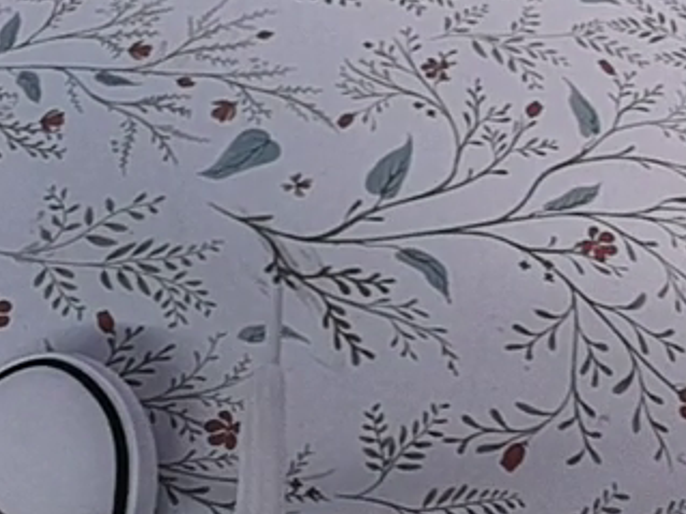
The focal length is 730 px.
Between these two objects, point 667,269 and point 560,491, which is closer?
point 560,491

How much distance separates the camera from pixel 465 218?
11.41 inches

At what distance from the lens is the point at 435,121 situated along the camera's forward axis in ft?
1.016

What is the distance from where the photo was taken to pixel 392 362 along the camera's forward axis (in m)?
0.263

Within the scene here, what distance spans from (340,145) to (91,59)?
0.126 m

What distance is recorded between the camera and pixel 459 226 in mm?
288

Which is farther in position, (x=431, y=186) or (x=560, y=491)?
(x=431, y=186)

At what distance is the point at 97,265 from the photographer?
274mm

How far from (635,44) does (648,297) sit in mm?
136

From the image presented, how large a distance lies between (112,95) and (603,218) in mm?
218

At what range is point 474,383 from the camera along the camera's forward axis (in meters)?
0.261

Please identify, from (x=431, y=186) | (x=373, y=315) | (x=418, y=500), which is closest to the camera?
(x=418, y=500)

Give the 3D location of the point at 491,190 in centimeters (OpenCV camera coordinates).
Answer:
(6.1, -2.7, 29.6)

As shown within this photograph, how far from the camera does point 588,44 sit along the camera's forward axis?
33.5 cm

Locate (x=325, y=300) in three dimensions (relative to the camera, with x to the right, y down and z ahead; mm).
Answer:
(-6, 16, 272)

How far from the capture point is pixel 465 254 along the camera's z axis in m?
0.283

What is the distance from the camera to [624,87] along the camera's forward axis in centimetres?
32.4

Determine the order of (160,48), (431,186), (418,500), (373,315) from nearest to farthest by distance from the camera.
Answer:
(418,500)
(373,315)
(431,186)
(160,48)

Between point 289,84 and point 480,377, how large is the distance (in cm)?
14.9

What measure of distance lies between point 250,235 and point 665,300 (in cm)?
16.9

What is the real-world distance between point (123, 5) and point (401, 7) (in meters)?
0.136

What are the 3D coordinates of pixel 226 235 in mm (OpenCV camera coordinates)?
(-45, -8, 282)

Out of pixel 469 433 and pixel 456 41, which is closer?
pixel 469 433
